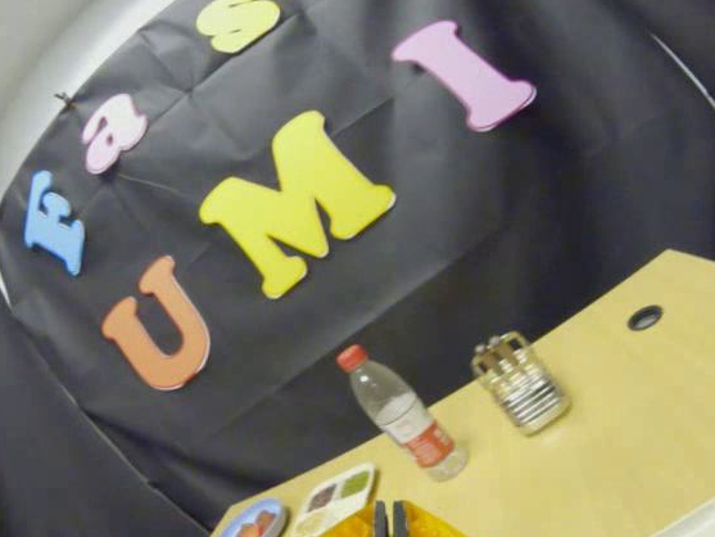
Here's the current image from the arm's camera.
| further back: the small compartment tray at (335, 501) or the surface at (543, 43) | the surface at (543, 43) |
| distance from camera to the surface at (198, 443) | 93.2 centimetres |
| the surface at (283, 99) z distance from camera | 85.1 centimetres |
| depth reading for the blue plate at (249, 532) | 62.0 centimetres |
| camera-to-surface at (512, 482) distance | 37.7 centimetres |
